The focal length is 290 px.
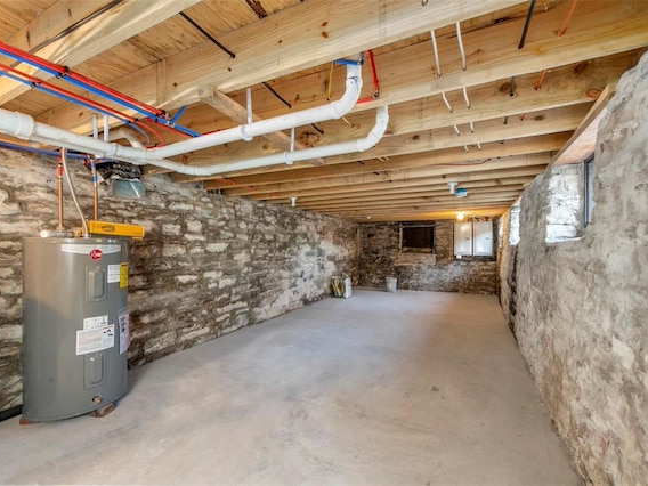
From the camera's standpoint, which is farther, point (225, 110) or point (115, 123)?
point (115, 123)

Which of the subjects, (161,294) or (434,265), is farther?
(434,265)

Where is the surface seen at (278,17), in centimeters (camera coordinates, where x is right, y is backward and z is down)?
(-18, -119, -93)

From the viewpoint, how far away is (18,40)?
4.19 ft

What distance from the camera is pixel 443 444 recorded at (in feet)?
5.52

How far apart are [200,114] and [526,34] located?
6.17 ft

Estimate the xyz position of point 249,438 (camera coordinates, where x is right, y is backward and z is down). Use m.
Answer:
(-0.45, -1.79, 1.20)

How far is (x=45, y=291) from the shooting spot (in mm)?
1917

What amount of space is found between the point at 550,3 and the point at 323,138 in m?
1.36

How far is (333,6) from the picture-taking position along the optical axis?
42.0 inches

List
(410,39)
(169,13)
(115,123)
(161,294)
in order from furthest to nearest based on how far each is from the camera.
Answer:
(161,294), (115,123), (410,39), (169,13)

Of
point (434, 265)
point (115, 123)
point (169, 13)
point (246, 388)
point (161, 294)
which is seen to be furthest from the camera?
point (434, 265)

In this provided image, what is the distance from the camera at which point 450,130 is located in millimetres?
1979

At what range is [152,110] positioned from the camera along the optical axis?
60.7 inches

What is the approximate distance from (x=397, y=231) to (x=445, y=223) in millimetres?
1281

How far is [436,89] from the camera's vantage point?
1286 mm

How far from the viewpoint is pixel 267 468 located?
155 centimetres

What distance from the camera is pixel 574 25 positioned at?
104 centimetres

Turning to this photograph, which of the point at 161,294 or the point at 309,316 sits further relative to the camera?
the point at 309,316

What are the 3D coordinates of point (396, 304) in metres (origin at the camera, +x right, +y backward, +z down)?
(1.50, -5.76, 1.25)

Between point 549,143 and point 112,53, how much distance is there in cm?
273

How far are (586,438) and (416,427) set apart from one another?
89cm

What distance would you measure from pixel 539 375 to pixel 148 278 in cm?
367
